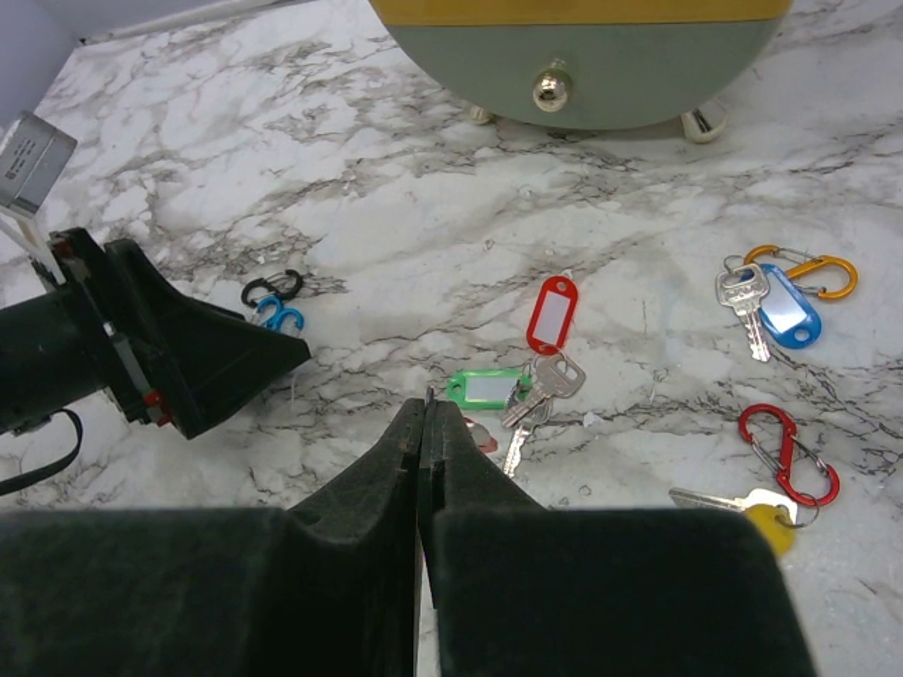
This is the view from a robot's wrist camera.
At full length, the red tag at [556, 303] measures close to 48 millimeters.
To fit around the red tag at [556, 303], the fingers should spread 21 millimeters.
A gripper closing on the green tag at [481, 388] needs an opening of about 22 millimeters.
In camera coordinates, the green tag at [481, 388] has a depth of 317 millimeters.
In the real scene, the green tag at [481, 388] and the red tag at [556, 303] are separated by 65 millimeters, point to point.
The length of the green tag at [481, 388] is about 48 millimeters.
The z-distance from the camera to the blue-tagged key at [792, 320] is 271 millimeters.
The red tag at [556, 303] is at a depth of 320 millimeters.
